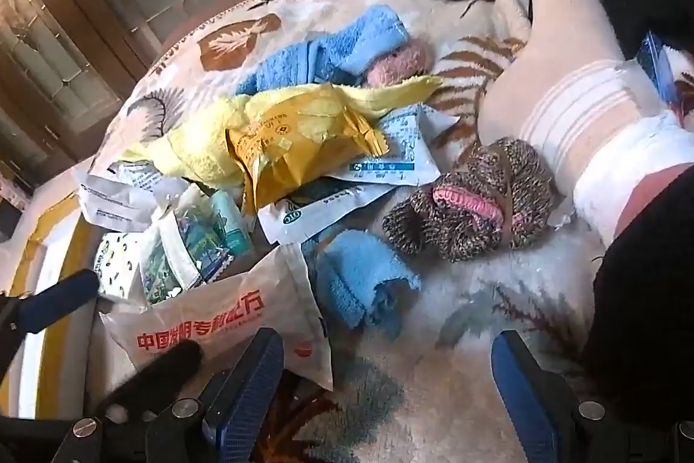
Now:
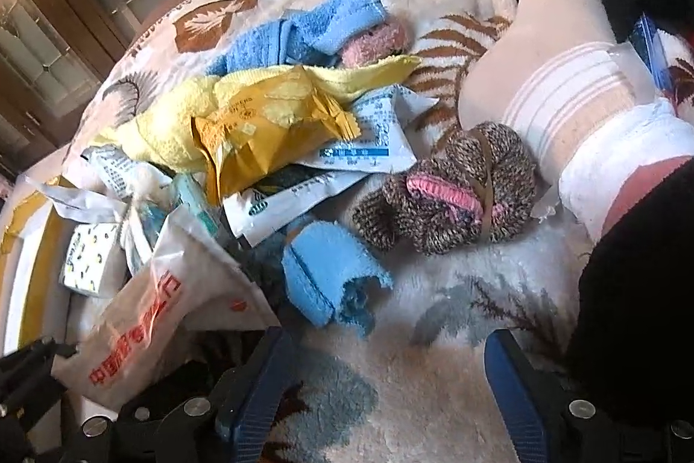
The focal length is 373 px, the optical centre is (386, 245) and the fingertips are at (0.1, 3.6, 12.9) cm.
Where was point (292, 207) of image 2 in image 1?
[324, 217]
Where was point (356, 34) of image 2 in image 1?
[381, 55]
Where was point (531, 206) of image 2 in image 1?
[548, 215]
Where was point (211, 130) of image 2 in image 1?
[247, 143]
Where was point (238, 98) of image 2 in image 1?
[271, 113]
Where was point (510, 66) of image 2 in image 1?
[525, 85]
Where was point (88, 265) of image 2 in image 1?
[118, 272]
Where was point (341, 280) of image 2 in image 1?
[372, 283]
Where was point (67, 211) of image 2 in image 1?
[97, 218]
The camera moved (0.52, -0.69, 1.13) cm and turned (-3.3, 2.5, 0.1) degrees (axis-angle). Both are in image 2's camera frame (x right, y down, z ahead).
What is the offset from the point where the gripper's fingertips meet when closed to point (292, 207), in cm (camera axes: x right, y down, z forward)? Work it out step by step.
In image 1: (324, 217)
Lens distortion: too large to triangulate
Depth ≈ 17.4 cm
Right of the camera = (x - centre x) × depth / focal length = (292 - 386) × 17.4 / 373 = -4.4 cm
Down from the camera = (y - centre y) × depth / focal length = (207 - 245) × 17.4 / 373 = -1.8 cm
Offset = (right, down, depth) - fingertips = (-4.4, -1.8, 17.4) - (0.1, 3.6, 12.9) = (-4.5, -5.4, 4.5) cm
Between the fingers? no
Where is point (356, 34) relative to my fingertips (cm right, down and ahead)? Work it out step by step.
In image 1: (381, 55)
Lens distortion: too large to triangulate
Depth ≈ 21.2 cm
Right of the camera ≈ -1.9 cm
Down from the camera ≈ -13.6 cm
Offset = (right, down, depth) - fingertips = (-1.9, -13.6, 21.2) - (0.1, 3.6, 12.9) = (-2.0, -17.2, 8.3) cm
Between the fingers? no
